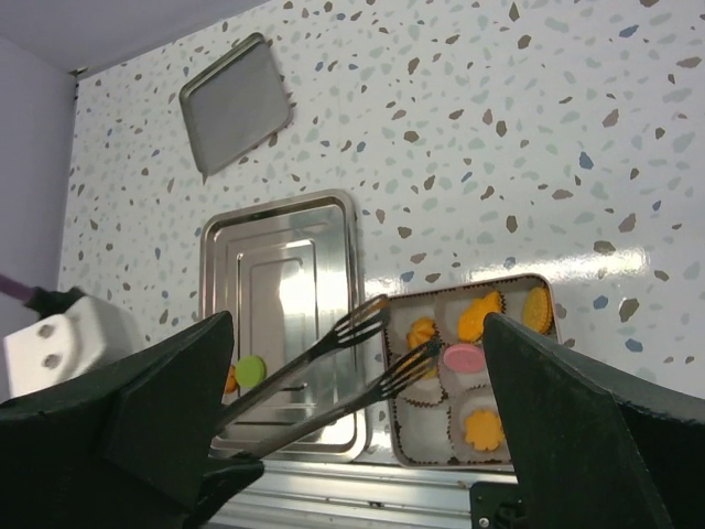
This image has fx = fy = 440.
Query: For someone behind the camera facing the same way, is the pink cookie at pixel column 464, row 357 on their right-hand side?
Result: Yes.
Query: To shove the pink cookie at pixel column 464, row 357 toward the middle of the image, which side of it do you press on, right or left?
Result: Right.
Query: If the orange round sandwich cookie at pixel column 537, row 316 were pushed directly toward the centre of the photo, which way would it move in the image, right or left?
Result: Left.
